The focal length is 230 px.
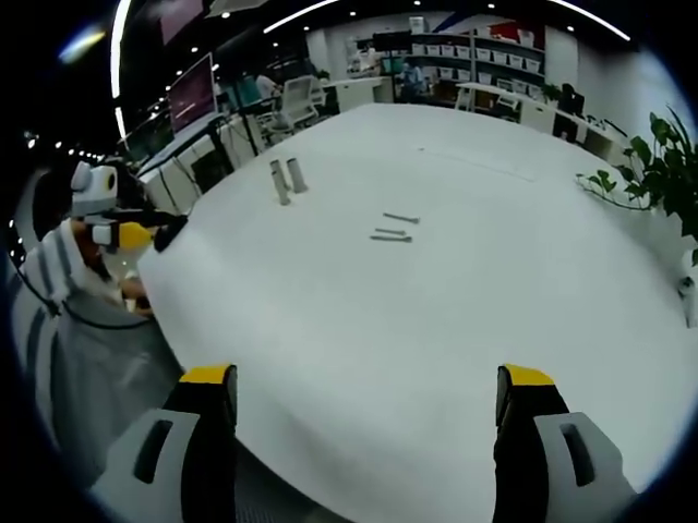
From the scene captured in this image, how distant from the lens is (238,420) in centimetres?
16.0

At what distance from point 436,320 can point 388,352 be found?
0.06 meters

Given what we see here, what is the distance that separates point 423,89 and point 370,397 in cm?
450.0

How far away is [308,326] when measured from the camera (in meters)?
0.22

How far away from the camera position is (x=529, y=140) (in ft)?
1.72

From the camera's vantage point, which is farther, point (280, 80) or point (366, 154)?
point (280, 80)

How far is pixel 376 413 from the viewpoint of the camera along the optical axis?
16.0 centimetres

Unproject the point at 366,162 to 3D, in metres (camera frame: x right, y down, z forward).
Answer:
(0.016, -0.216, 0.445)

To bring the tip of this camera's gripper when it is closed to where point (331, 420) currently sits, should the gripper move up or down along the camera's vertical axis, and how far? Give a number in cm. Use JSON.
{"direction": "down", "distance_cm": 6.4}

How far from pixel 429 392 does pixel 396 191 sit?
298mm

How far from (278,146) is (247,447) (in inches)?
29.96

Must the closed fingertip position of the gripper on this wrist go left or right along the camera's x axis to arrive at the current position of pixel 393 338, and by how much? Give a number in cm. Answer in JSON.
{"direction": "right", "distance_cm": 2.7}

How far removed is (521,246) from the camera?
0.25 meters

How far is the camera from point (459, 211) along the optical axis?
0.31 meters

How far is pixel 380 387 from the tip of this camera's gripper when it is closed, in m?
0.06

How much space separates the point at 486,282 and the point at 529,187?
27.3 centimetres

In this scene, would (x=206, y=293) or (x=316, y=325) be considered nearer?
(x=316, y=325)

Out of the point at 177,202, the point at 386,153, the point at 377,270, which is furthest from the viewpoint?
the point at 177,202

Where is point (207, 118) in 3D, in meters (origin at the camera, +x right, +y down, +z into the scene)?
(-0.488, -0.481, 0.509)

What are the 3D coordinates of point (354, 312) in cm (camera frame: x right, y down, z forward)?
(-0.4, 4.5, 22.6)

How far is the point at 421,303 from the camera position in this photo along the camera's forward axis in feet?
0.73

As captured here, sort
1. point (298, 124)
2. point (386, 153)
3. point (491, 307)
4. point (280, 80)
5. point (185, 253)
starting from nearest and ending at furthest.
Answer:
point (491, 307), point (185, 253), point (386, 153), point (298, 124), point (280, 80)

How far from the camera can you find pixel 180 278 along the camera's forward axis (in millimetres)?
300

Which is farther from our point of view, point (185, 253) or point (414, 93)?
point (414, 93)

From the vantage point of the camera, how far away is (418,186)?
1.187ft

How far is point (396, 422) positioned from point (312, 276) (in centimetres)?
18.0

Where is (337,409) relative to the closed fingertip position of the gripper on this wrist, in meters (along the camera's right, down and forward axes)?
(-0.022, 0.056, 0.040)
